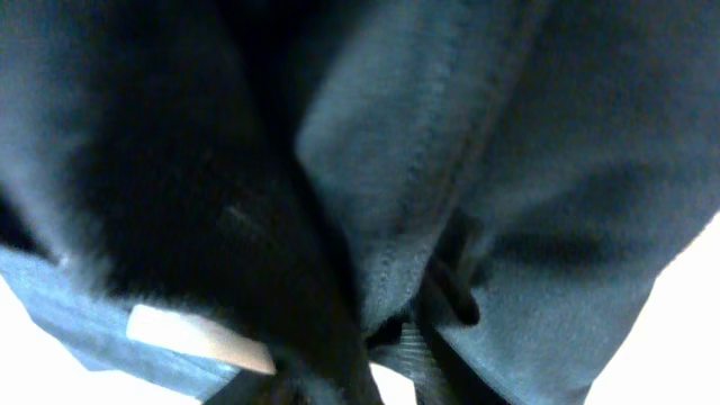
How far into the scene is the spot at (336, 106), counting from the camera (mm)? Number only. 77
Find the distance between the spot at (621, 246) and the camera. I need it in mm. Number only. 86
what is distance of the spot at (614, 291) to the camera
I need it in mm. Number only. 93
Estimate the camera's range to the spot at (492, 324). I need it in mm. Number only. 106
Estimate the true distance between the spot at (566, 145) and the spot at (614, 66). I need it in mm. Number only. 17
the spot at (614, 66) further than 29 mm from cam Yes.
